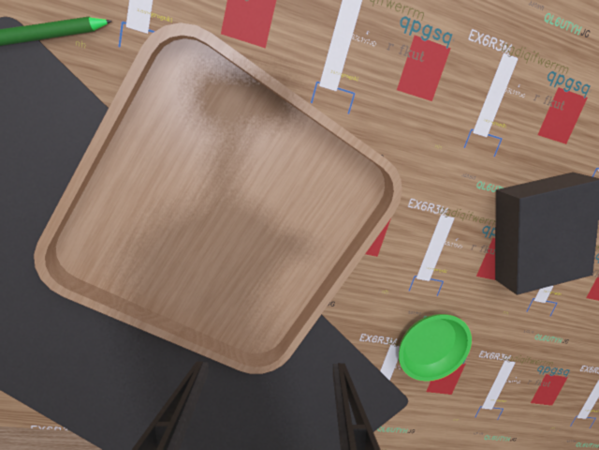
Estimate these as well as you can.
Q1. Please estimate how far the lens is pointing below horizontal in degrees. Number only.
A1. 69

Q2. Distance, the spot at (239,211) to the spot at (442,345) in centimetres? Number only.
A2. 27.0

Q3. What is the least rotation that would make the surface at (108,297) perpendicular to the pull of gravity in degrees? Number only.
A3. 89

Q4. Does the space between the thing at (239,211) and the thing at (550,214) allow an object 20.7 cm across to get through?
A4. No

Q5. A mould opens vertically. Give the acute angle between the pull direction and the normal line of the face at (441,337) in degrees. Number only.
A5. 0

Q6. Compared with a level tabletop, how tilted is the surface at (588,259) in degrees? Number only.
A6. 0

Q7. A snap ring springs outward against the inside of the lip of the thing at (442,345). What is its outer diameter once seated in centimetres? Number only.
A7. 7.4

